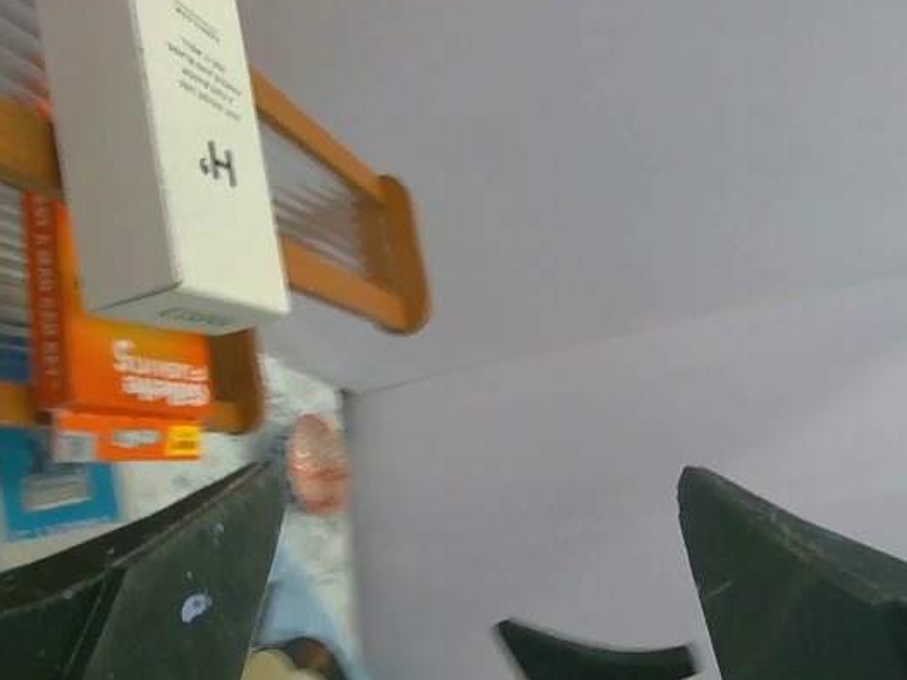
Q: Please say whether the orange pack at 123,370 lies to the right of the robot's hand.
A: nope
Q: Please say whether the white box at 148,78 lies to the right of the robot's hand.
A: nope
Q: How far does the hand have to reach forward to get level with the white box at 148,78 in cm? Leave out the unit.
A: 10.7
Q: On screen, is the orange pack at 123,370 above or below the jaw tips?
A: above
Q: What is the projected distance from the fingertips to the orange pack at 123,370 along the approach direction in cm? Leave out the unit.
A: 15.0
